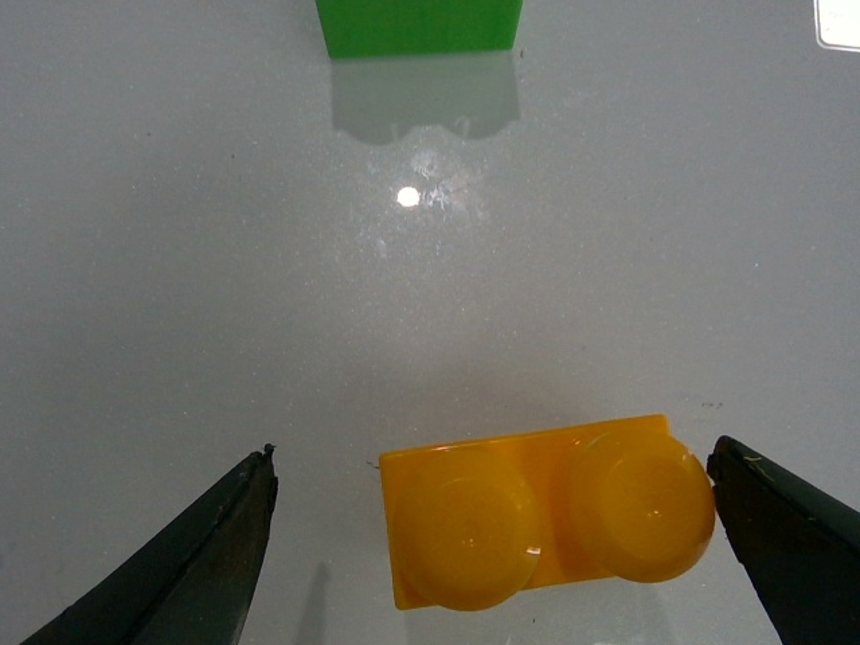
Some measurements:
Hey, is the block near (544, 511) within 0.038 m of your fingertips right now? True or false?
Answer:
True
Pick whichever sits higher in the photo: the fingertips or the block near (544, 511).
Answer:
The fingertips
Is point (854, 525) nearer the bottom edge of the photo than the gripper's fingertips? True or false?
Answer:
True
